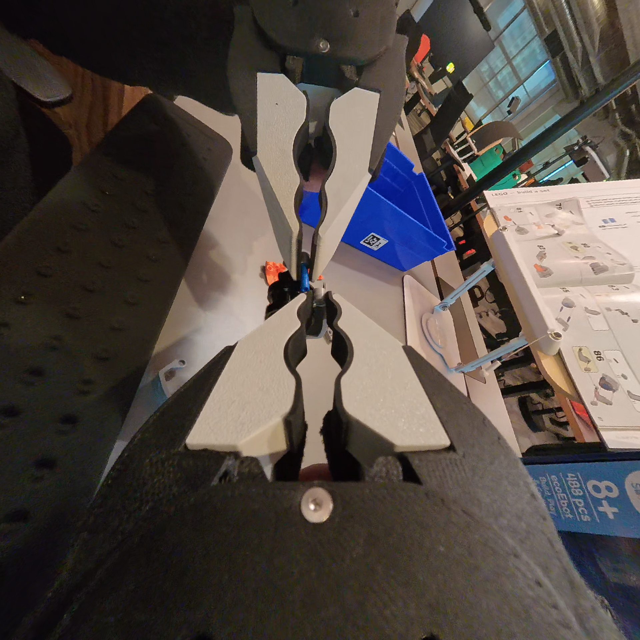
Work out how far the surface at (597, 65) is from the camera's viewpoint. It's about 4310 mm away.
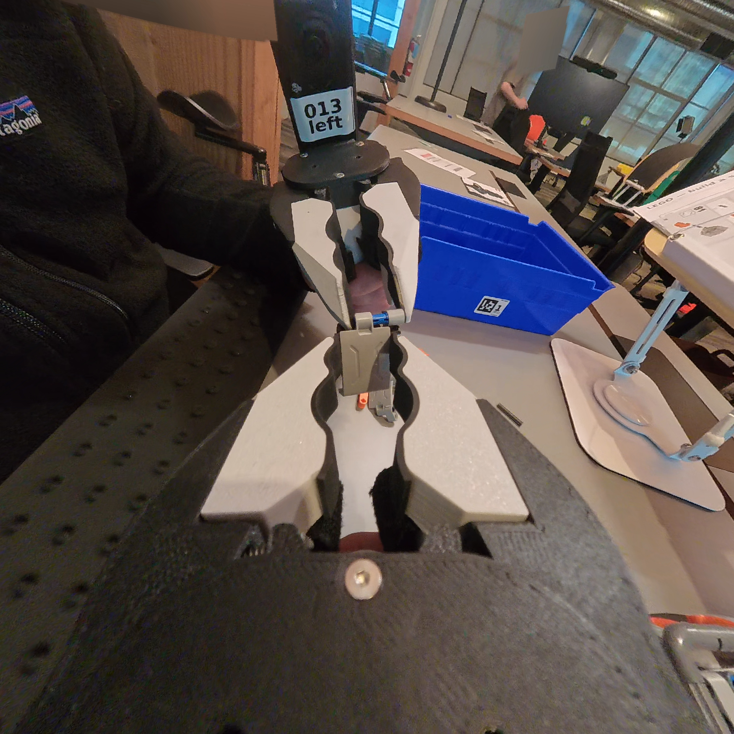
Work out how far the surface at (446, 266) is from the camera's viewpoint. It's about 373 mm away.
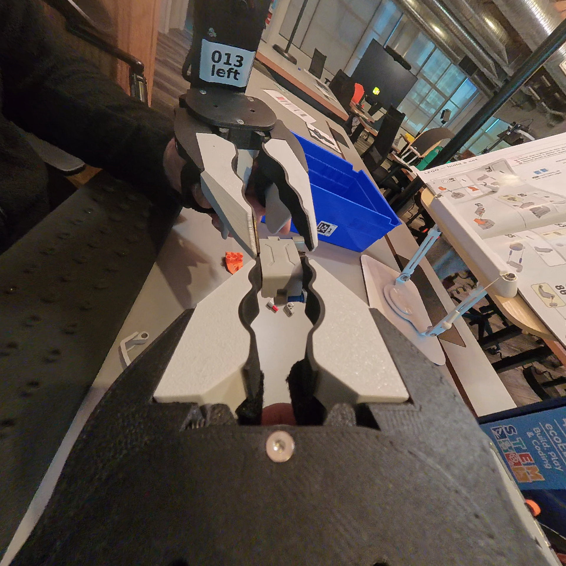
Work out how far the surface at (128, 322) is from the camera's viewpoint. It's about 219 mm away.
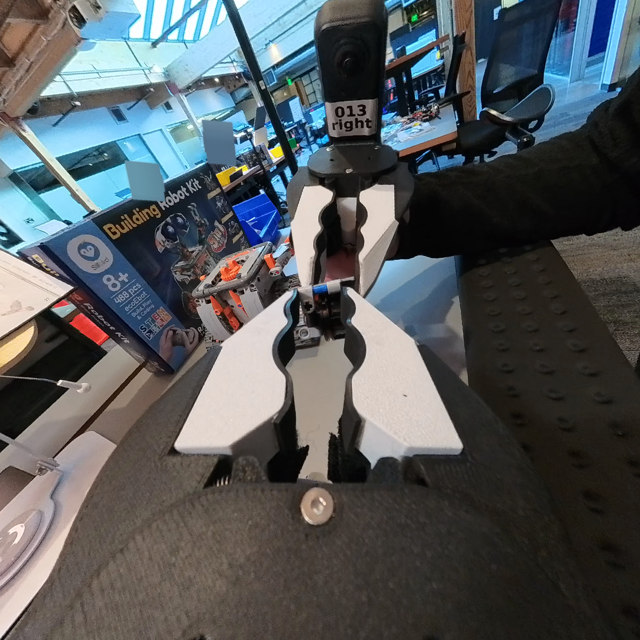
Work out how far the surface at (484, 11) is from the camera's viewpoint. It's about 3835 mm away.
